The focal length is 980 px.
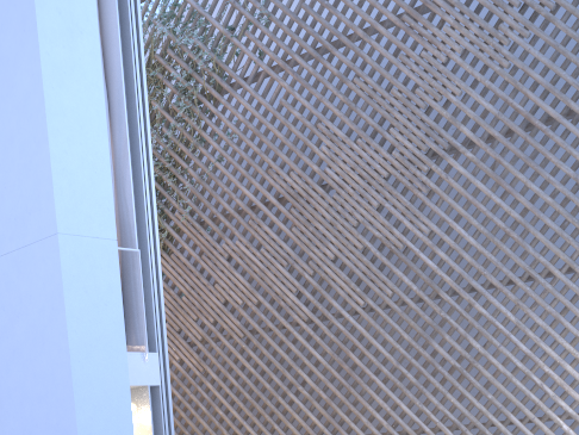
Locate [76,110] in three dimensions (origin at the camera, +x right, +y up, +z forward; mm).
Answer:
(-532, 253, 2760)

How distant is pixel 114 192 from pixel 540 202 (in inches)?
121

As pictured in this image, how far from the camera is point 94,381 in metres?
2.60

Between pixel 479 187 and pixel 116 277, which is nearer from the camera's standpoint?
pixel 116 277

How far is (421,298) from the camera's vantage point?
6.54m

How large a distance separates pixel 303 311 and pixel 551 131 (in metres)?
1.75

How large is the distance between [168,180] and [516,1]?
2.49 metres

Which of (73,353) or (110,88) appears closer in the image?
(73,353)

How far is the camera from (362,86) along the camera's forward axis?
687 centimetres

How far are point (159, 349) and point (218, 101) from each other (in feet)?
8.64

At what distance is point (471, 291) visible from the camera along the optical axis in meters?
6.37

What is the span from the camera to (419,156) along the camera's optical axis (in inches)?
259

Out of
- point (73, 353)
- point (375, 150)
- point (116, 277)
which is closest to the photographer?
point (73, 353)

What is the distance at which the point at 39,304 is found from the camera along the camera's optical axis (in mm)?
2656

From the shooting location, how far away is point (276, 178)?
7148 millimetres

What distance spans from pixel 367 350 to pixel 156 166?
221 cm

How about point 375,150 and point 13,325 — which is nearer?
point 13,325

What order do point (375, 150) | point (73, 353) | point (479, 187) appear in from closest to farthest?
1. point (73, 353)
2. point (479, 187)
3. point (375, 150)

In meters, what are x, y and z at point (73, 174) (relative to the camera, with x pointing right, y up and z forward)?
(-0.54, 0.11, 2.70)

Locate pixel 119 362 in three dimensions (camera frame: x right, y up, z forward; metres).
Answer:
(-0.44, -0.34, 2.68)

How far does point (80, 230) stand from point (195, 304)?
476cm

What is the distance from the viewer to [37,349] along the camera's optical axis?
2652mm

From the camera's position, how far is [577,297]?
19.5 ft
